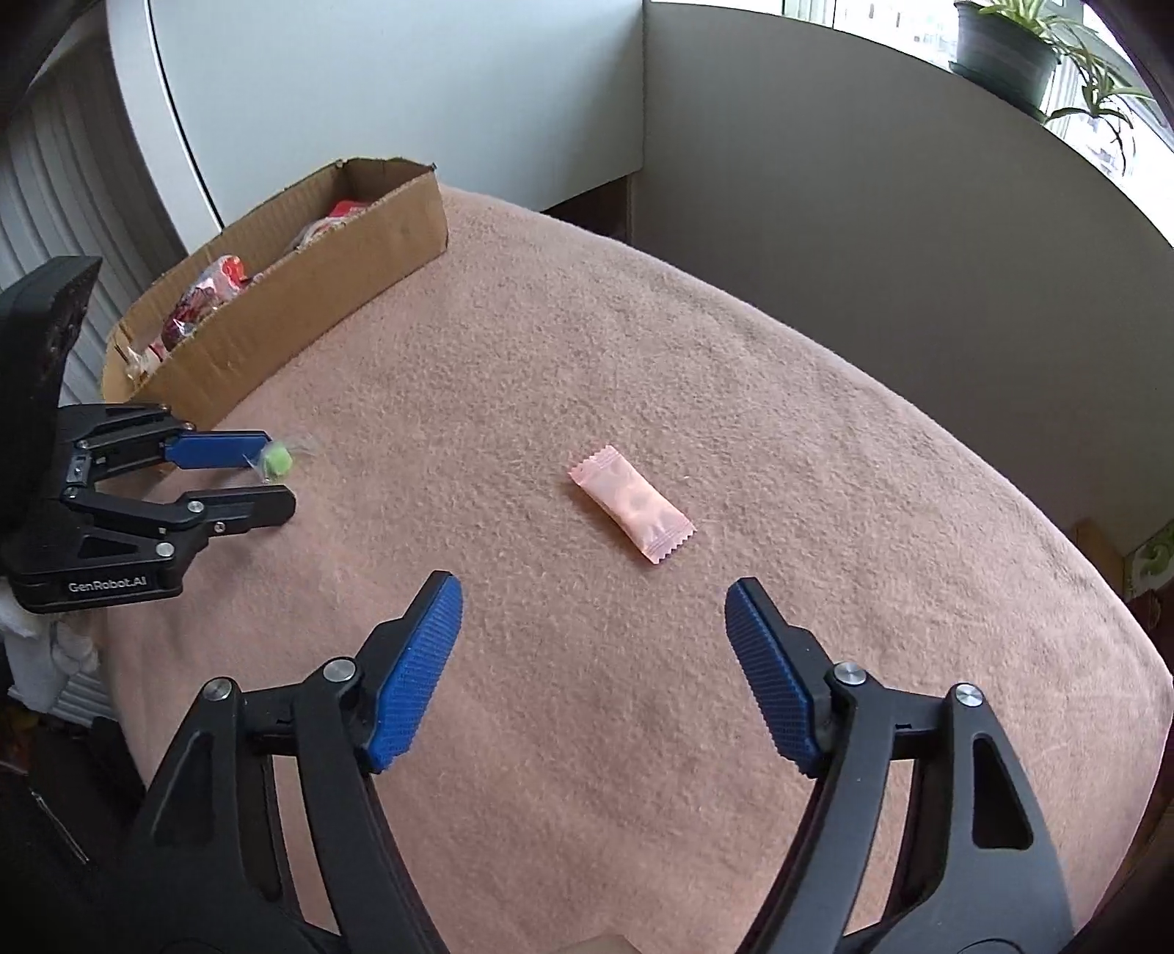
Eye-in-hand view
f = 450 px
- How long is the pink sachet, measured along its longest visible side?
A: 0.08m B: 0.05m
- B
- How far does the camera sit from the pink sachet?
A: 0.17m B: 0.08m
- A
